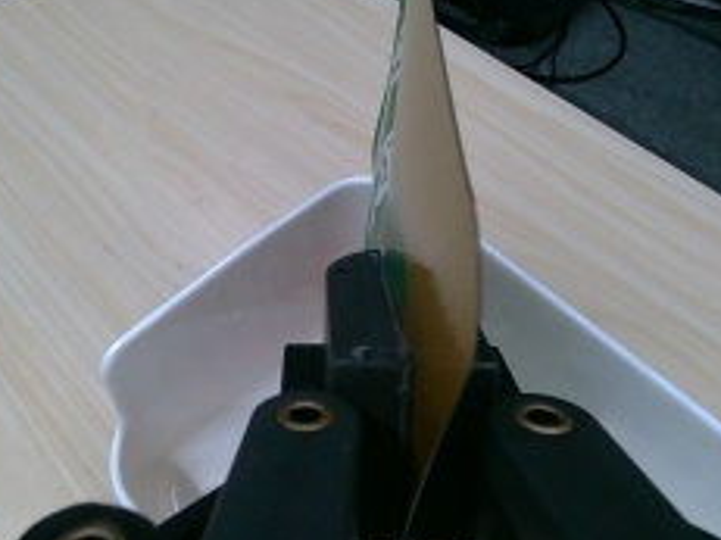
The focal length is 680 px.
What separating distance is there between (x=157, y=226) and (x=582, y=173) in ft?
0.758

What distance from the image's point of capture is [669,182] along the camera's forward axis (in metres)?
0.380

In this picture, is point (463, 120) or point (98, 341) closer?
point (98, 341)

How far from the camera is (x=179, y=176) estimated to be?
1.191ft

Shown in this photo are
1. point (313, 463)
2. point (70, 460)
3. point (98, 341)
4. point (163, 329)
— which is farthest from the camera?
point (98, 341)

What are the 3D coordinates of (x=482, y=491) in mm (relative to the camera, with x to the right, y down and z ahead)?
(13, 24, 74)

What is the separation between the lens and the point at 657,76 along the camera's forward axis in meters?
1.412

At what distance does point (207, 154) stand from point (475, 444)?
1.061 feet

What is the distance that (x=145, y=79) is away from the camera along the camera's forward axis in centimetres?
40.1

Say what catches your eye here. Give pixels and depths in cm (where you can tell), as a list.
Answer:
- packet (426,195)
- tray (170,335): 22.3 cm

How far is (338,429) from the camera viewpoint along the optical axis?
70mm

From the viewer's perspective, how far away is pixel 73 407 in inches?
11.42

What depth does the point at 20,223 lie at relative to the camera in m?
0.340

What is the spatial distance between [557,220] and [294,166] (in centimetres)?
14.2

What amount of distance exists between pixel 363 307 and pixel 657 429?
172mm

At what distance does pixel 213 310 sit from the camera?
0.770 feet

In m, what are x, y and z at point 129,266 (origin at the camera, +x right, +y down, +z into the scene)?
(-0.115, -0.002, 0.330)

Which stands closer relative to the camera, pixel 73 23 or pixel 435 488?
pixel 435 488
